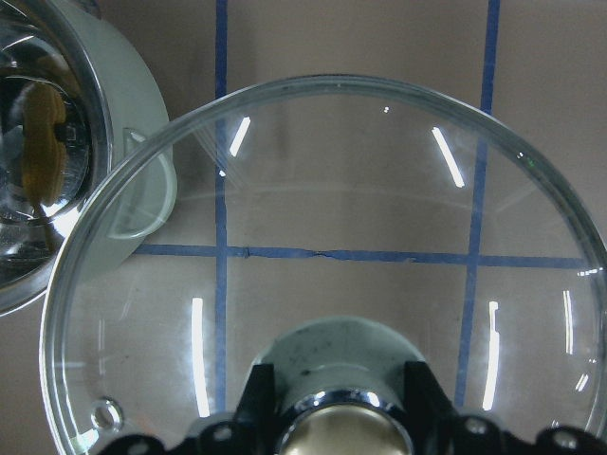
Query: Report the depth value at the point at x=345, y=245. Report lengths in centimetres. Tell me briefly.
Result: 41.5 cm or so.
Query: How far away does the point at x=340, y=171 sit from the point where this was shot, in centimetres? Tell me briefly.
Result: 40.5 cm, roughly.
Query: The point at x=51, y=329 — depth, in centimetres? Tell me briefly.
Result: Approximately 18.8 cm.
Query: please estimate depth for the point at x=238, y=67
Report lengths in centimetres. Tell me briefly.
Result: Looks like 39.3 cm.
Query: Please compute the straight-line distance between the point at x=542, y=313 and the point at x=504, y=265. Report lengths in centimetres. Tell me briefly.
Result: ~6.1 cm
Query: Tell me how far into the scene the point at x=504, y=265 sits, measured from the camera. Report lengths in centimetres. Tell me briefly.
Result: Around 41.6 cm.
Query: What's the range from the camera to the point at x=307, y=224, in centimetres? Answer in a sentence.
Result: It's about 41.3 cm away.
